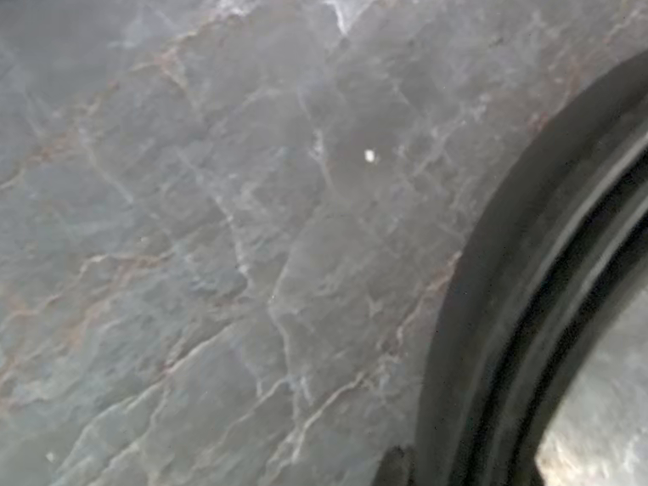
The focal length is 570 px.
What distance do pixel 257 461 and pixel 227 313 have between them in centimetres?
2.5

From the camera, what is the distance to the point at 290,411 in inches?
4.34

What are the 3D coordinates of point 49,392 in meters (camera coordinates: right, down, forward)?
(-0.043, 0.022, 0.113)

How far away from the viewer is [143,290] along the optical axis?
0.357 ft

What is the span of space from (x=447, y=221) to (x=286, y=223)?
28mm

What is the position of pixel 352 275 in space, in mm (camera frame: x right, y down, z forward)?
(6, 5, 105)

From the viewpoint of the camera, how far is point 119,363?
0.365ft

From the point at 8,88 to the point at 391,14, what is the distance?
64 millimetres

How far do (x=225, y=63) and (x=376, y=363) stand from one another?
5.6 centimetres

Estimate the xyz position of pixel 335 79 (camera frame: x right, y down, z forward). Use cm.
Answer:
(0.2, -2.7, 10.0)

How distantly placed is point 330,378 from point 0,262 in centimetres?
5.7

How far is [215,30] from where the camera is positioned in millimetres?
100

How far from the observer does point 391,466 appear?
0.299 feet

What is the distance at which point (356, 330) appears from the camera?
107 millimetres

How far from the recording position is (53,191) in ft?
0.352

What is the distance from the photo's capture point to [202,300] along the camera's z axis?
0.108 meters

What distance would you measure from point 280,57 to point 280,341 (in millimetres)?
46

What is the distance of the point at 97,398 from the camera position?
11.3 cm
